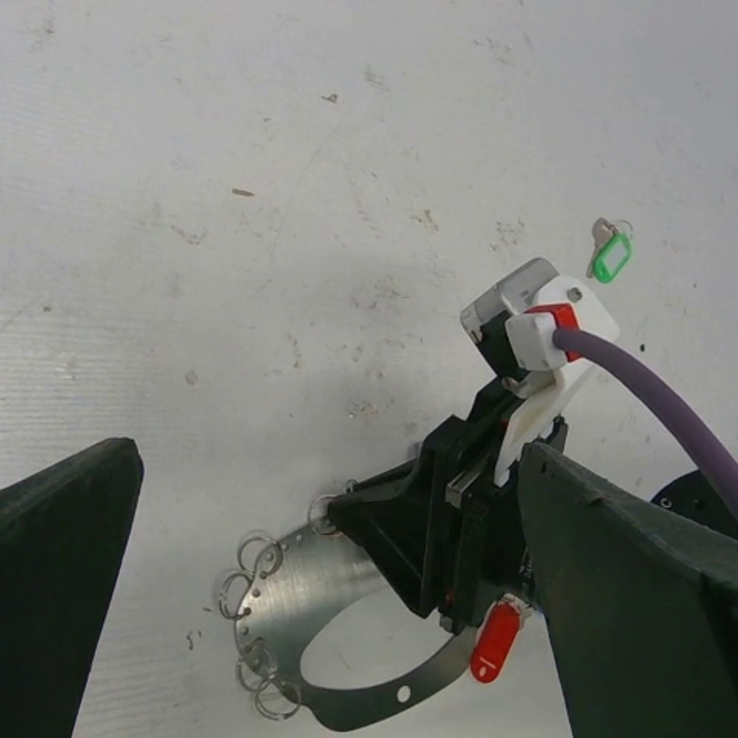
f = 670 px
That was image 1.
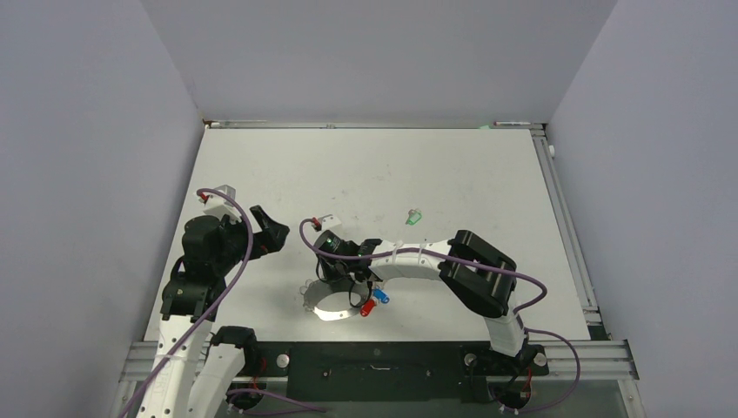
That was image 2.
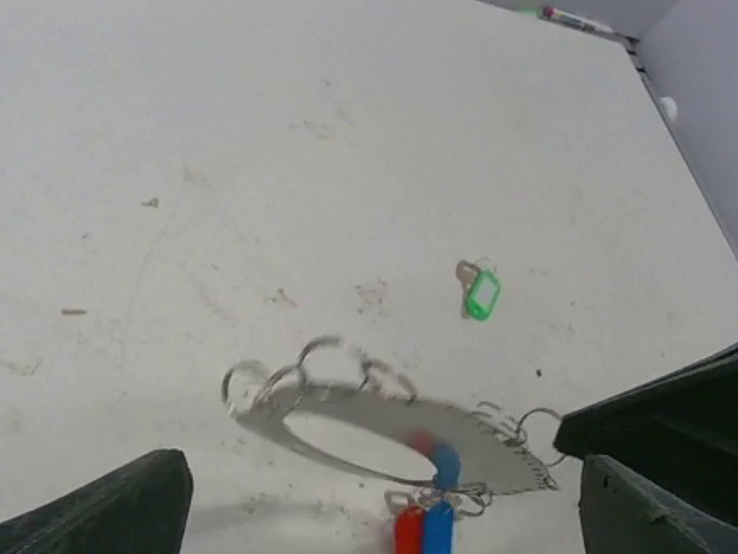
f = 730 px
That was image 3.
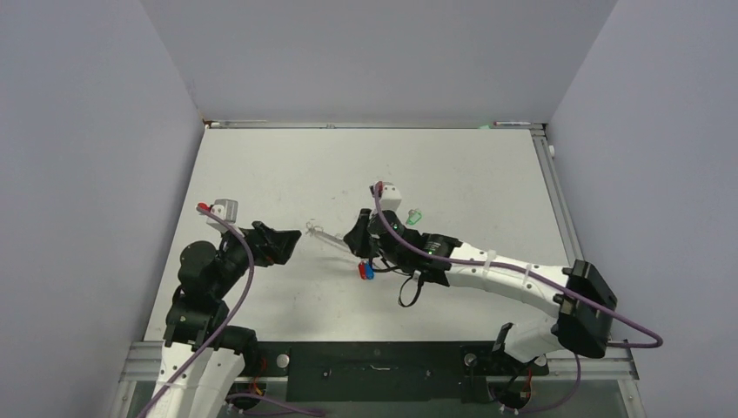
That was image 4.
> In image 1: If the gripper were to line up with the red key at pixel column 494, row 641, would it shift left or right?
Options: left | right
right
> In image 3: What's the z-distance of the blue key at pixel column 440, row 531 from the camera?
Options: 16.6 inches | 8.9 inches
16.6 inches
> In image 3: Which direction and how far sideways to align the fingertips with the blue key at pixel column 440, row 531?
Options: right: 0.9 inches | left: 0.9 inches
right: 0.9 inches
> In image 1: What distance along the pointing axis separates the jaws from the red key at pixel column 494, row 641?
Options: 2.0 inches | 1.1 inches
2.0 inches
